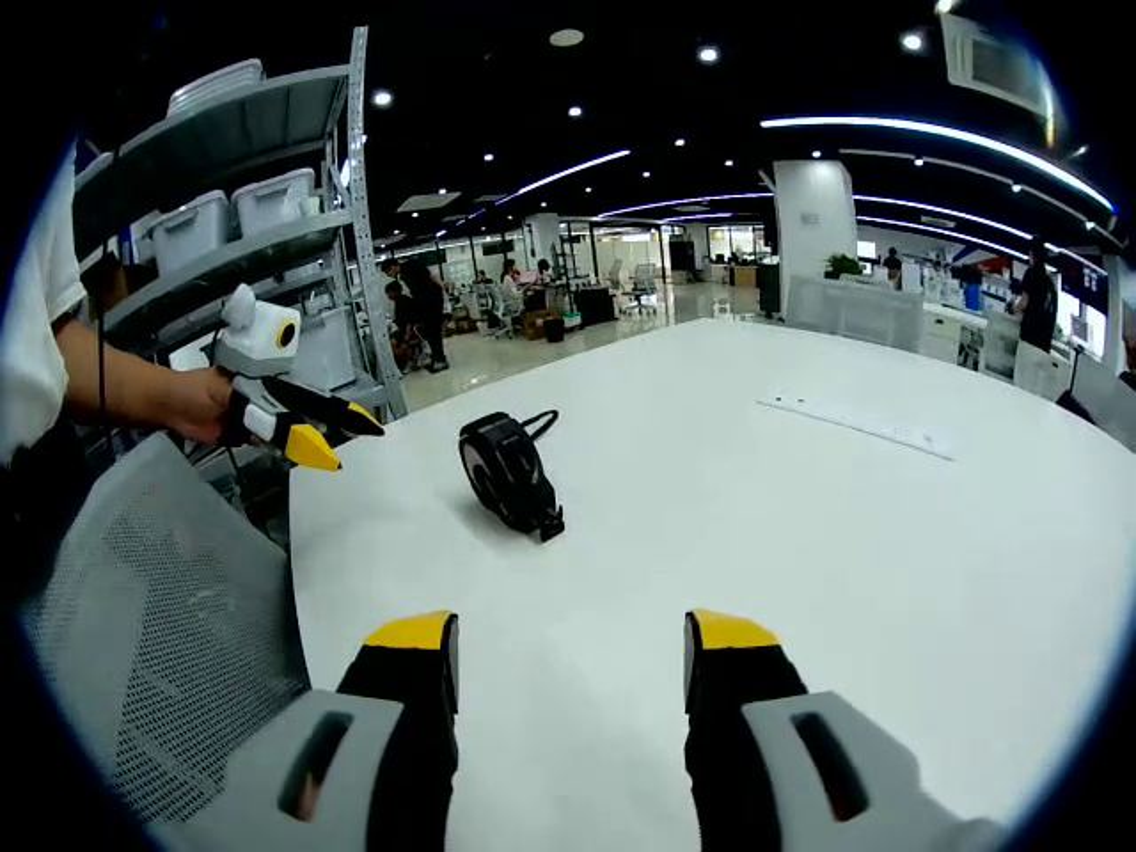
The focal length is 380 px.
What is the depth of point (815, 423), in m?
0.403
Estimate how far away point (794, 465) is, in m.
0.330
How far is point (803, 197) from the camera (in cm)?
358.1
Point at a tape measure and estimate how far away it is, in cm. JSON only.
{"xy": [506, 469], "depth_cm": 28.3}
